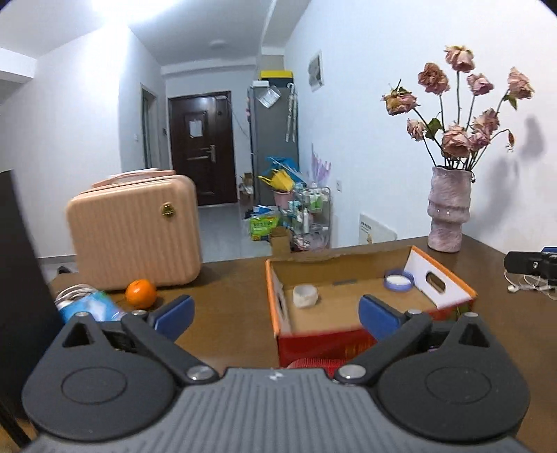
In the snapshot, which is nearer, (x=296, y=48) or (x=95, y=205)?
(x=95, y=205)

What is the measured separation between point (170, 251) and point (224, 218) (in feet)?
11.566

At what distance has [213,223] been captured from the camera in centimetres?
373.7

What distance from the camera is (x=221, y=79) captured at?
4.135m

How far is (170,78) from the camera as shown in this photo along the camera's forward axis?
3926mm

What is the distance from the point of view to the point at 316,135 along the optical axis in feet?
7.803

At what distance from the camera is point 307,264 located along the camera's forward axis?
52.1cm

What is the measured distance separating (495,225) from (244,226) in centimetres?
304.0

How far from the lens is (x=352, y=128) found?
164.5 cm

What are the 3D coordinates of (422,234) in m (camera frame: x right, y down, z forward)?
(0.668, 0.010, 1.065)

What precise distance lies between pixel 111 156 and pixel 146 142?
3.948 ft

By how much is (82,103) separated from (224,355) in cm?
303.5

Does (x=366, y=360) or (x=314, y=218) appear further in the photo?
(x=314, y=218)

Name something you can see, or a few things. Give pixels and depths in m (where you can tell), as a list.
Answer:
- blue packet (91, 308)
- blue-rimmed round lid (399, 279): 0.516 m
- pink case (134, 237): 0.485 m
- open cardboard box (277, 310): 0.358 m
- clear tape roll (305, 295)

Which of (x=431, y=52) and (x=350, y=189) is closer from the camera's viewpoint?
(x=431, y=52)

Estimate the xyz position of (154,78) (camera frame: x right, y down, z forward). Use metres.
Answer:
(-1.973, -2.453, 3.294)

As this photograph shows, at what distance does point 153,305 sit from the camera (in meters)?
0.479

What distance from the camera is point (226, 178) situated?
474.5cm
